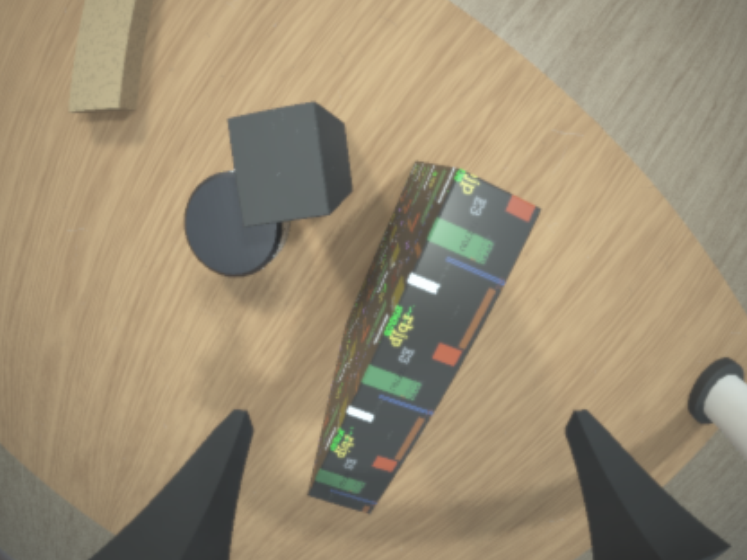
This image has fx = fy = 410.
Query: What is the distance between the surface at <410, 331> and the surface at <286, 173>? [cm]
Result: 9.9 centimeters
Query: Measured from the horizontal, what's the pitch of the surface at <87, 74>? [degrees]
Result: 0°
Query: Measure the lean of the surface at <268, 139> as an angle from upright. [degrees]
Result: 90°
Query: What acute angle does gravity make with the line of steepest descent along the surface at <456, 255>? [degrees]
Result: 90°
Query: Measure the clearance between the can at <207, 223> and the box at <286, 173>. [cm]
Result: 1.0 centimeters
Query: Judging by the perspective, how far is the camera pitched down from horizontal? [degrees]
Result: 72°
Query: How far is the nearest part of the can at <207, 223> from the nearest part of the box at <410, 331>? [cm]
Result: 7.2 centimeters
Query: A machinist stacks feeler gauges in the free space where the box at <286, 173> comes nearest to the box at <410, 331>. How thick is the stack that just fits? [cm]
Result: 3.6 centimeters
